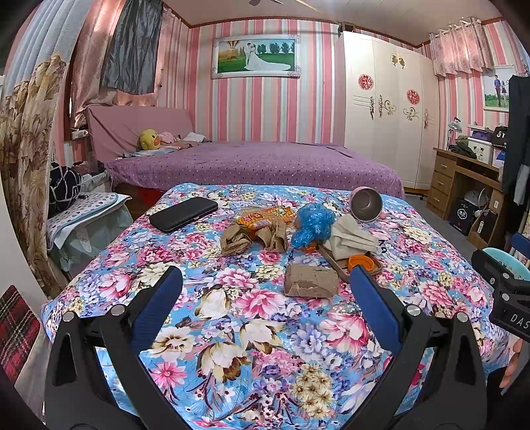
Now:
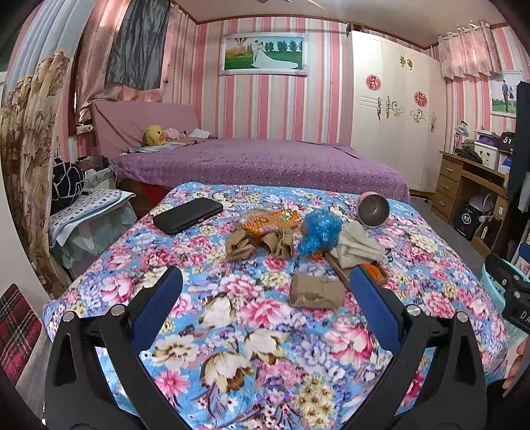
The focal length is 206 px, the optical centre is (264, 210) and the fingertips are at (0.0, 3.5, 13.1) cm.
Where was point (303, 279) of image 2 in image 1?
[296, 269]
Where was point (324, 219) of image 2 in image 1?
[316, 212]
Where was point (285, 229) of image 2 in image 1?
[279, 222]
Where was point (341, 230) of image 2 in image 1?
[333, 222]
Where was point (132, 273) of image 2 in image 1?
[130, 269]
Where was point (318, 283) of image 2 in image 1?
[311, 271]
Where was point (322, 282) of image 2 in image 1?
[315, 271]
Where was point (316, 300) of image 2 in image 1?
[310, 289]
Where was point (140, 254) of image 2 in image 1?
[137, 251]
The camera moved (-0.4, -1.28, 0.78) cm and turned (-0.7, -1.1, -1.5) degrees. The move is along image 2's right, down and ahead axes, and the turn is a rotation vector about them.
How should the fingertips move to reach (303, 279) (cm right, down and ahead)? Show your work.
Same point in image 1: (296, 269)
Lens distortion: too large to triangulate
Depth ≈ 20.9 cm
Right of the camera ≈ 4.1 cm
Down from the camera ≈ 7.4 cm
Offset = (right, down, depth) − fingertips = (4.1, 7.4, 20.9) − (0.0, 3.5, 13.1) = (4.1, 3.9, 7.8) cm
Between the fingers? no
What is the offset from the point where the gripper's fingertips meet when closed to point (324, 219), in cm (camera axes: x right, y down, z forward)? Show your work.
Same point in image 1: (316, 212)
Lens distortion: small
With the camera's turn undone = (316, 212) rotated by (0.7, 1.1, 1.5) degrees = (320, 211)
Shift in y = 211 − 219 = -8 px, too small to triangulate
Depth ≈ 30.3 cm
Right of the camera ≈ 9.1 cm
Down from the camera ≈ 1.3 cm
Offset = (right, down, depth) − fingertips = (9.1, 1.3, 30.3) − (0.0, 3.5, 13.1) = (9.1, -2.2, 17.2) cm
Between the fingers? no
